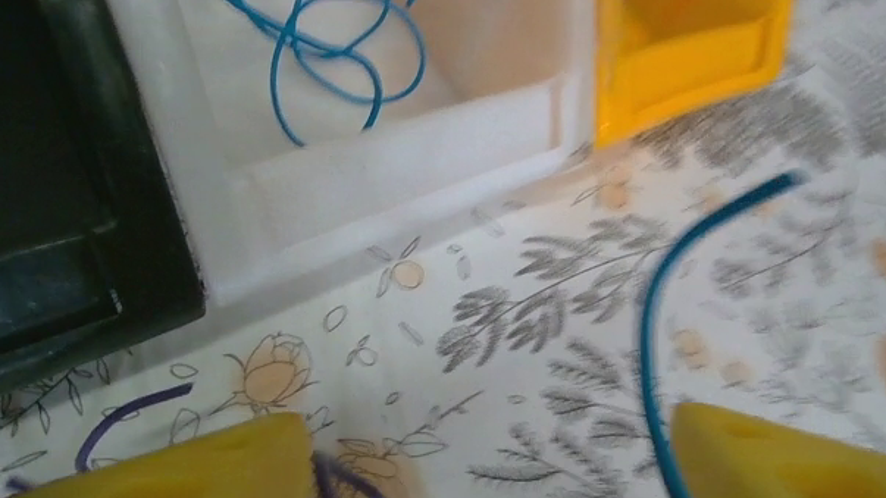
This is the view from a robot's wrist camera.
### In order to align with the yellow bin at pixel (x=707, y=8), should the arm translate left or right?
Right.

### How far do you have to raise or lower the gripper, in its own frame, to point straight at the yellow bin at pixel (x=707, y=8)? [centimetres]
Up 4.9 cm.

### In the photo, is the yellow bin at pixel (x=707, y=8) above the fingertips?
Yes.

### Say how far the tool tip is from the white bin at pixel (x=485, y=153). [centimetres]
8.5 cm.

